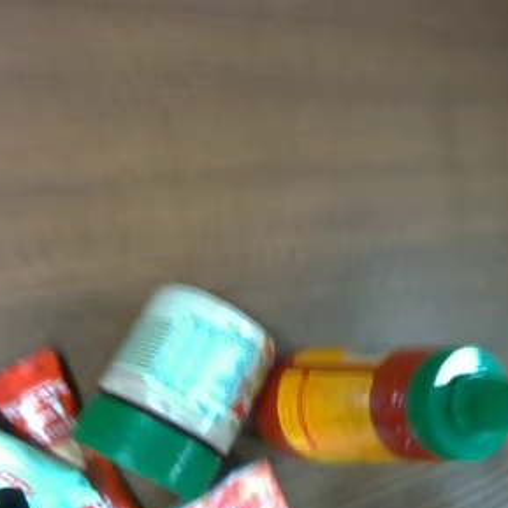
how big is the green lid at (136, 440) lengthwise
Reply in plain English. Around 0.06 meters, longest side.
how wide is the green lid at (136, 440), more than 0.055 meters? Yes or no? no
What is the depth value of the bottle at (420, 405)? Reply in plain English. It's about 0.21 meters away.
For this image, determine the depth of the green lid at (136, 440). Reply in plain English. It's about 0.23 meters away.
